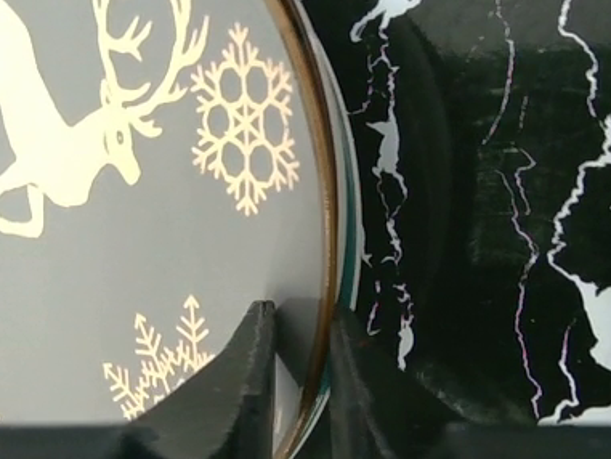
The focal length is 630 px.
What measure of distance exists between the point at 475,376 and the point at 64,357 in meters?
0.126

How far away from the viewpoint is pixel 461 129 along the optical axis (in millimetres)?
163

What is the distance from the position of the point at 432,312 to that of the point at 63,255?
0.114 m

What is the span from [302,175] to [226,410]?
0.206 ft

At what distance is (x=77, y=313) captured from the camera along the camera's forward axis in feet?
0.639

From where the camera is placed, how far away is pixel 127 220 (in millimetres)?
178

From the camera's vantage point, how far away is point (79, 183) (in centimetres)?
18.8

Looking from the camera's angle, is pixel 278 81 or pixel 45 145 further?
pixel 45 145

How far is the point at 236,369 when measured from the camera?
10.1cm

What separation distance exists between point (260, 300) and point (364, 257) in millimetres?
43

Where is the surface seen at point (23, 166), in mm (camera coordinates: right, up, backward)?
(-91, 20, -202)

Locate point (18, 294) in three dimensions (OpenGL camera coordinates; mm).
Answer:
(-95, -22, -208)

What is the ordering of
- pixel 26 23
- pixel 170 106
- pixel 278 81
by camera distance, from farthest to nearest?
pixel 26 23
pixel 170 106
pixel 278 81

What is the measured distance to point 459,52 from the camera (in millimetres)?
163

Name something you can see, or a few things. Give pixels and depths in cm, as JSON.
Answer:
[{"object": "plate", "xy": [98, 150], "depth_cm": 18.1}]

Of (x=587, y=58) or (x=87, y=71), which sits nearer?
(x=587, y=58)

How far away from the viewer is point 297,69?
131 mm

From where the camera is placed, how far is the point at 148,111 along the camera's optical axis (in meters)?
0.166
